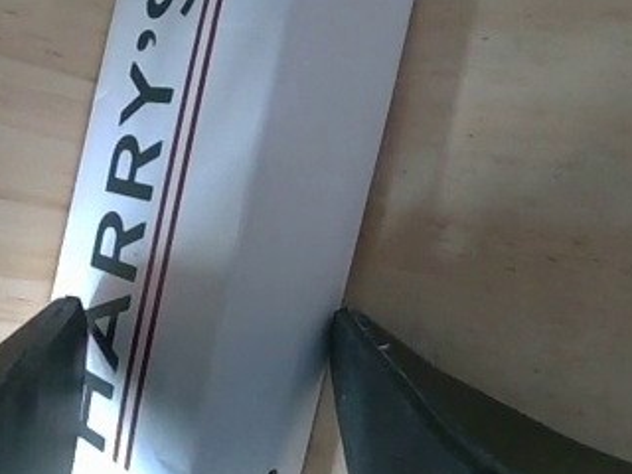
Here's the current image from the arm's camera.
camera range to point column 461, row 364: 139 mm
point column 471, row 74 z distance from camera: 145 mm
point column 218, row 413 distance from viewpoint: 132 mm
